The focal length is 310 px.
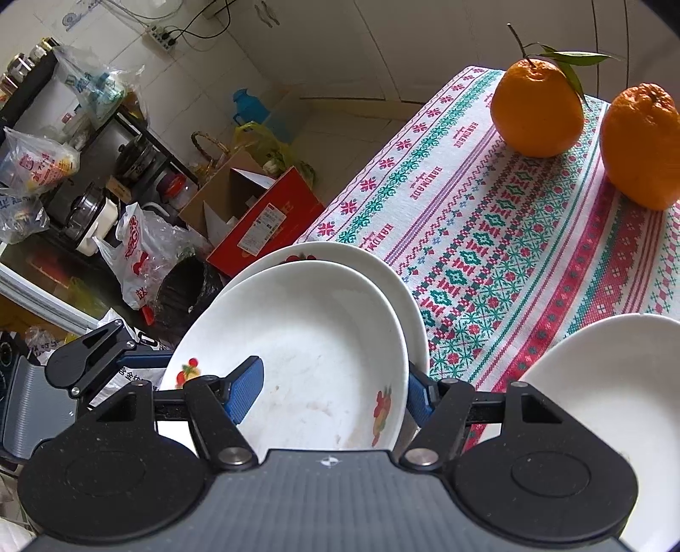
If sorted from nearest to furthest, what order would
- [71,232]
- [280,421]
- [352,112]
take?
[280,421], [71,232], [352,112]

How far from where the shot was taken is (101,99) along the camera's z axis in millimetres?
709

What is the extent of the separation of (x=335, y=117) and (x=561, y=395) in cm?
157.7

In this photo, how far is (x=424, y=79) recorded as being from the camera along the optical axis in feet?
2.918

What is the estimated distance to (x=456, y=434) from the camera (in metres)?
0.064

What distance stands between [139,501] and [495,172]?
0.909 ft

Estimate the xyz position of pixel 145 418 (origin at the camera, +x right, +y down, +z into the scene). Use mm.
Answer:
(-45, 31, 64)

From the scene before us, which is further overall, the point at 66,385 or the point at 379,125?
the point at 379,125

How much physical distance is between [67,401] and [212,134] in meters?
1.557

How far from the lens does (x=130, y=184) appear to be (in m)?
1.154

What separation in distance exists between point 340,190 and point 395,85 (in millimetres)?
478

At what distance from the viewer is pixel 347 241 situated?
250 mm

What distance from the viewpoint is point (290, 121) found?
1.469 meters

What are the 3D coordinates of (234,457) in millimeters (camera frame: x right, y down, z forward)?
(-19, 33, 56)

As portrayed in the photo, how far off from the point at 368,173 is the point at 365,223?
0.063m

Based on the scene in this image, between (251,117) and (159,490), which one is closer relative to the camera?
(159,490)

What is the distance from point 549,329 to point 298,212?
70.5 centimetres

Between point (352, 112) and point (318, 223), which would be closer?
point (318, 223)

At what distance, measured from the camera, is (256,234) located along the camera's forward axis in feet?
2.454

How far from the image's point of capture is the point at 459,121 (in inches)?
10.09

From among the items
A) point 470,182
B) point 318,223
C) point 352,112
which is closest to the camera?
point 470,182

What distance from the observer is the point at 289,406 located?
0.163 metres

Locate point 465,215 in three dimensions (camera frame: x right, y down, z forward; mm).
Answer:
(100, -56, 213)
